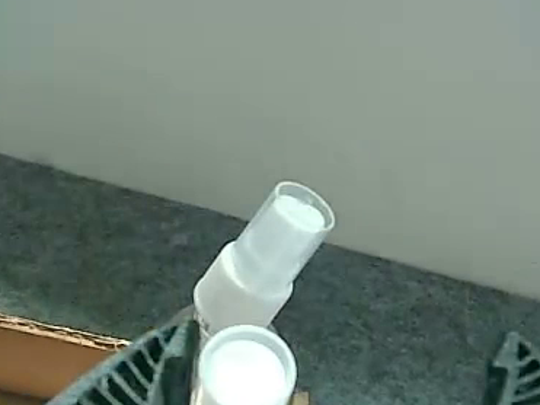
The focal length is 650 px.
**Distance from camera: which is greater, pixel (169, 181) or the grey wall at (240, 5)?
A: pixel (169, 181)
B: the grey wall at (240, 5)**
A: pixel (169, 181)

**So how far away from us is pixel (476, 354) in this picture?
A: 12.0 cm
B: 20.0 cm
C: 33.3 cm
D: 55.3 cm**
C: 33.3 cm

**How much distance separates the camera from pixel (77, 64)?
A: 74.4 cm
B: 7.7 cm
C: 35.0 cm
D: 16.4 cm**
C: 35.0 cm

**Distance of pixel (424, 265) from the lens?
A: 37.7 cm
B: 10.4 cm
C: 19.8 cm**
A: 37.7 cm

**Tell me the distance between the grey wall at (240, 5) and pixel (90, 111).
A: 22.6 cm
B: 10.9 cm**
B: 10.9 cm

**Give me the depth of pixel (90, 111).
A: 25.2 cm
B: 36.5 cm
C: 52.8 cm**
B: 36.5 cm

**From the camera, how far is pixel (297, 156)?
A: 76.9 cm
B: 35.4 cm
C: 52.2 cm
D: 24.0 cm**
B: 35.4 cm

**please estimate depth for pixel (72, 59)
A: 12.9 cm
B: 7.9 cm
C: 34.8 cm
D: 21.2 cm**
C: 34.8 cm

